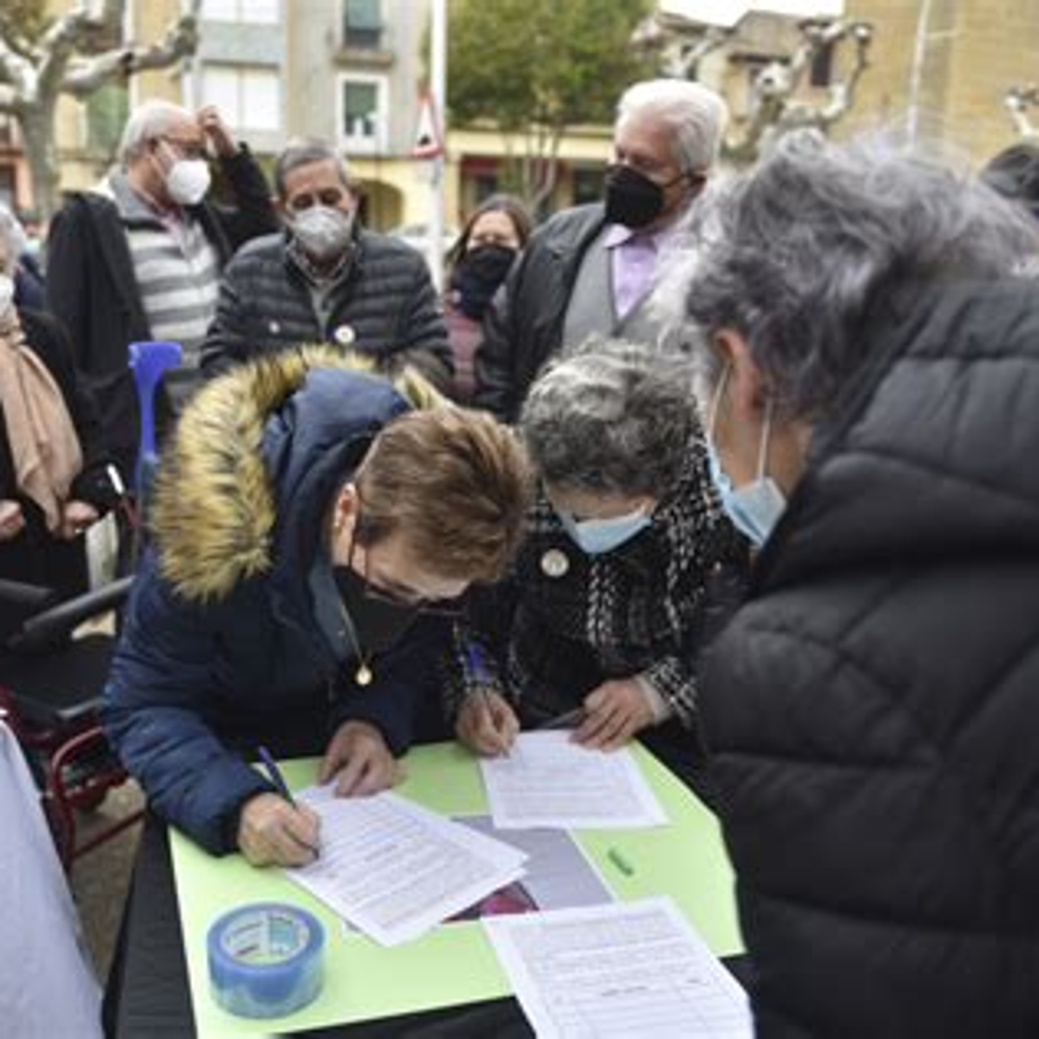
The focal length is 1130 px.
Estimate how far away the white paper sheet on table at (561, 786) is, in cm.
178.6
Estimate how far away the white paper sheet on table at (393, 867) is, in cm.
154.2
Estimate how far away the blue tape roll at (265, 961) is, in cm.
127.1
